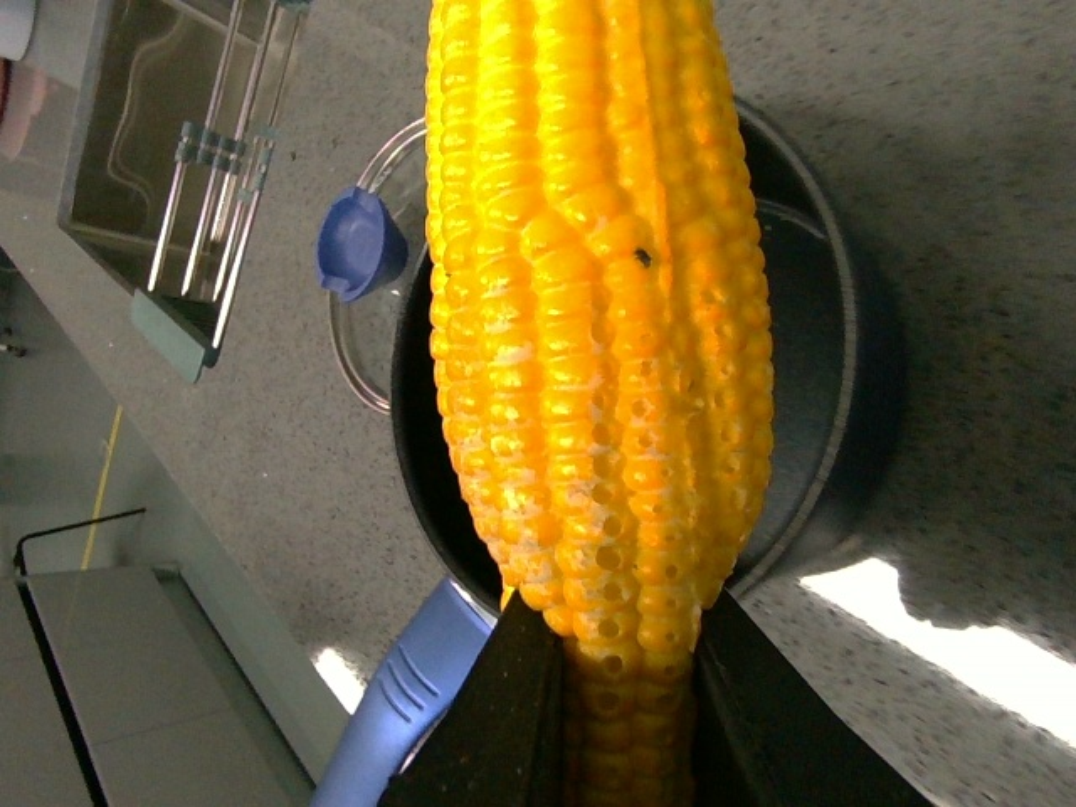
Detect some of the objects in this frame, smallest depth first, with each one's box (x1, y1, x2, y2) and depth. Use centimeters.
1. blue plastic scoop: [316, 187, 409, 303]; 33.4 cm
2. glass pot lid: [330, 119, 427, 414]; 40.5 cm
3. metal dish rack: [146, 0, 309, 351]; 56.4 cm

